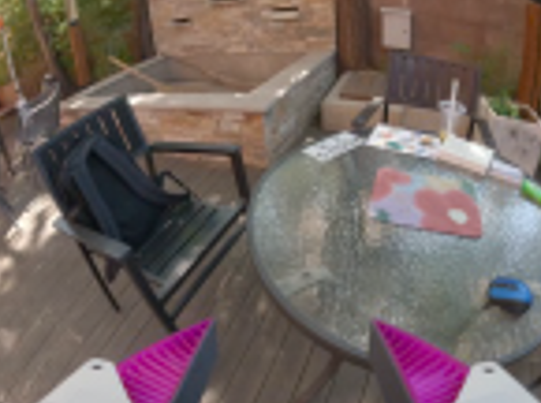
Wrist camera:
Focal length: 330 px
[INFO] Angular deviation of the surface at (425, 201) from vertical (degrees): 89
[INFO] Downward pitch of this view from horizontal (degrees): 36
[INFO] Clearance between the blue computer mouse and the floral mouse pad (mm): 140
